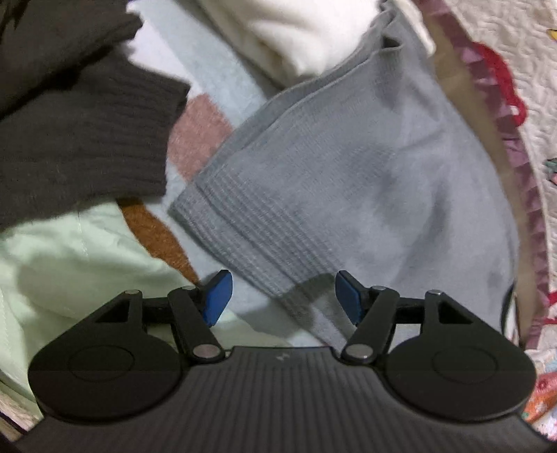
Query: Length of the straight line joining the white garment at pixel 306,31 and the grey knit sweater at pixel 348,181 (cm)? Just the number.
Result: 12.8
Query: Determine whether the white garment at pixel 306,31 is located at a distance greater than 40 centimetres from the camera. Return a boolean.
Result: False
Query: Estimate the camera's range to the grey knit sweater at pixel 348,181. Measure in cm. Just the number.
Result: 19.9
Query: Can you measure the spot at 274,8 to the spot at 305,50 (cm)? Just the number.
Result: 4.5
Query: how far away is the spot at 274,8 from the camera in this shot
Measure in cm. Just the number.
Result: 15.9
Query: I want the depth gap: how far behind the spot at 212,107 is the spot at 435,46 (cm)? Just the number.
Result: 20.1
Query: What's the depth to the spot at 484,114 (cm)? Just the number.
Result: 37.6
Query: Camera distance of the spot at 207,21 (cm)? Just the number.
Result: 17.1
